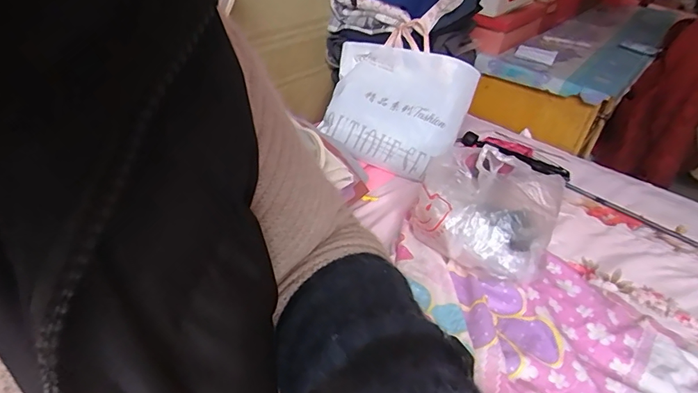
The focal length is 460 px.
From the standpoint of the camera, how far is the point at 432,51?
1009 mm

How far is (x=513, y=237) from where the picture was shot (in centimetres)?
72.9

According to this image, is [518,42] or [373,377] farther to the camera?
[518,42]

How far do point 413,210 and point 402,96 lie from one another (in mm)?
330

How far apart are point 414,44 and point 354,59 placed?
0.471 feet

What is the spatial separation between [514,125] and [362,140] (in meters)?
0.629

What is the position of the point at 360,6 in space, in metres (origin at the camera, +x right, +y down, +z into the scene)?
(0.025, -0.437, 1.053)

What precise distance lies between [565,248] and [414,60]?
19.48 inches

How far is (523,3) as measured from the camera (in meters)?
1.478

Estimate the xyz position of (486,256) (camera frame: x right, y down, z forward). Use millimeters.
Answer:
(210, 91, 720)

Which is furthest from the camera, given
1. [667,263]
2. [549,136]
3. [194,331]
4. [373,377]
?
[549,136]

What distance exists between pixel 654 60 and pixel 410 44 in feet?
3.238

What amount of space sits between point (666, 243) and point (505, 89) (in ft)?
1.947

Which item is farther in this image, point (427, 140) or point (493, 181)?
point (427, 140)

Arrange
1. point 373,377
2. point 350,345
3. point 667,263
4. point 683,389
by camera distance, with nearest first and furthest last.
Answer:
point 373,377 < point 350,345 < point 683,389 < point 667,263

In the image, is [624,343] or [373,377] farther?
[624,343]

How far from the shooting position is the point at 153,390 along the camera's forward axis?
11.1 centimetres

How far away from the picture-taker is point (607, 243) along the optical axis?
954 millimetres

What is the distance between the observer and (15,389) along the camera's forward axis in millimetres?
113

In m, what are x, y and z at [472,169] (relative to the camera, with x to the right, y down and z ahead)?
(0.217, -0.048, 0.825)

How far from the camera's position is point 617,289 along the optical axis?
2.762 ft

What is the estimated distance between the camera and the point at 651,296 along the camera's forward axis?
84.8 centimetres

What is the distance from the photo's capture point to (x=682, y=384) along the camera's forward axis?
26.15 inches
